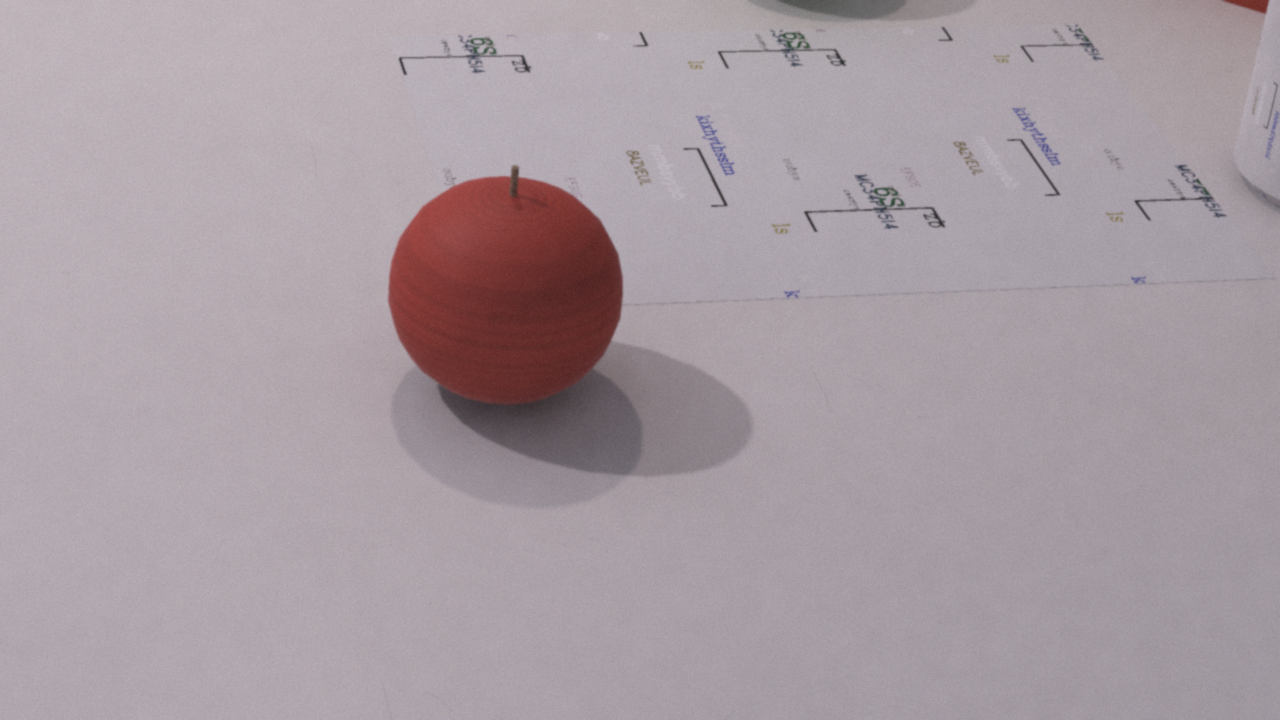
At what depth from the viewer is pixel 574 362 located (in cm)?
88.8

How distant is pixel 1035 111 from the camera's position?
1.128 m

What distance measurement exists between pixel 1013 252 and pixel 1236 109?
0.560 ft

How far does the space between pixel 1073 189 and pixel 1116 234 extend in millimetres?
35

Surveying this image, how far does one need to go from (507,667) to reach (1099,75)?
474mm

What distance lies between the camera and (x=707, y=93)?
111.5cm

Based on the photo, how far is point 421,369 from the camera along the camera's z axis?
2.954ft

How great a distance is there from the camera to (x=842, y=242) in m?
1.024

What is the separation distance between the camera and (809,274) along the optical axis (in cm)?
100.2

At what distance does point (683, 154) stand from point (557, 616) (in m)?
0.294

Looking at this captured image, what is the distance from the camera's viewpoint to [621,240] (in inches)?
39.78

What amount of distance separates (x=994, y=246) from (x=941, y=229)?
0.021 m

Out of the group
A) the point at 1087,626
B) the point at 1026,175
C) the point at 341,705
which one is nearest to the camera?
the point at 341,705

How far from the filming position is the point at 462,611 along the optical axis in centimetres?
82.0

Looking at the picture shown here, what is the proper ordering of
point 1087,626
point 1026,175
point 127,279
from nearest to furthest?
point 1087,626 → point 127,279 → point 1026,175

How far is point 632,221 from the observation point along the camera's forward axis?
1.023 m

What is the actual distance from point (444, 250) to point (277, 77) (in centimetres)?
24.3

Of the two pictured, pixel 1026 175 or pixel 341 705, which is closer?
pixel 341 705

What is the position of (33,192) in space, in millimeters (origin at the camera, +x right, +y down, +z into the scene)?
(-216, -60, 1002)

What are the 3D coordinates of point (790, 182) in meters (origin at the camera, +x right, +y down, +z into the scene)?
(0.057, -0.067, 1.059)

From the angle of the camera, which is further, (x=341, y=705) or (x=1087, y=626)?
(x=1087, y=626)

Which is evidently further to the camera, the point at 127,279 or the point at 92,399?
the point at 127,279

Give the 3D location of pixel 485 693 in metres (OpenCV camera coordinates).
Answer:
(-0.043, 0.094, 0.790)
